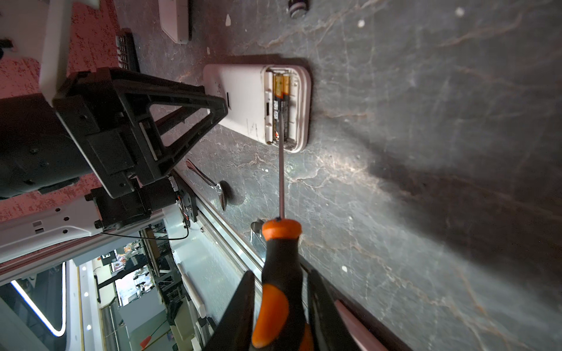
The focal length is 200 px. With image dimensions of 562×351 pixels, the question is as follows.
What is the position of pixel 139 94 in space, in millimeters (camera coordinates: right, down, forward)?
(-90, -46, 128)

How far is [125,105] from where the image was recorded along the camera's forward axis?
0.12 meters

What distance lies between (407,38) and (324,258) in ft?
0.48

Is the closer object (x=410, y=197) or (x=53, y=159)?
(x=410, y=197)

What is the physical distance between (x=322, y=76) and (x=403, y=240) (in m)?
0.10

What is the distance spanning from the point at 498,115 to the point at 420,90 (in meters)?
0.03

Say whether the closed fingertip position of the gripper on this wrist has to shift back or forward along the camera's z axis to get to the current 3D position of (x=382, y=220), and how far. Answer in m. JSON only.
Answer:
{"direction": "forward", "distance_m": 0.023}

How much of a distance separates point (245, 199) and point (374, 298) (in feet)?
0.51

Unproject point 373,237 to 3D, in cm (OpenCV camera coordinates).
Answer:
(6.0, 4.0, 12.5)

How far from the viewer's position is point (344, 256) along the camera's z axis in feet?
0.48

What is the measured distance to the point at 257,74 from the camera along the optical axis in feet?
0.46

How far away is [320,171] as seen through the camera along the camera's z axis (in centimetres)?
14.2

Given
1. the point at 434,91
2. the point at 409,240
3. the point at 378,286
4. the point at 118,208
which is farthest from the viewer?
the point at 118,208

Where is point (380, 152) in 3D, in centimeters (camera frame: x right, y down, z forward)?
(5.6, -0.9, 10.8)

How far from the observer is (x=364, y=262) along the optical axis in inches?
5.30

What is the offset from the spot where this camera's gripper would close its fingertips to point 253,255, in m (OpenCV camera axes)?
(-0.031, 0.055, 0.169)

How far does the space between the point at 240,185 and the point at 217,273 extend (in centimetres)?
26.5

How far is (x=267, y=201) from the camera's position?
20.4 cm

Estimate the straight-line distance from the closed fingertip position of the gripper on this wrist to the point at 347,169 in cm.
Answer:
7.5

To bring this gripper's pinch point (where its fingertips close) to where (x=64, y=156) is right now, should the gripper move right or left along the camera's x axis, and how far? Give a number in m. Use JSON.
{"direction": "left", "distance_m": 0.139}

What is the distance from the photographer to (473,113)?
0.08m

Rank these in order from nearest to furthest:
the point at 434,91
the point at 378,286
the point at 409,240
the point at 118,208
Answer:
the point at 434,91
the point at 409,240
the point at 378,286
the point at 118,208

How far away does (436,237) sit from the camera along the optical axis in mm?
99

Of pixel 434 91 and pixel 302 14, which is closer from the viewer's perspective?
pixel 434 91

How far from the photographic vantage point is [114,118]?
126 millimetres

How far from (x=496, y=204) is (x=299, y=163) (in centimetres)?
10.6
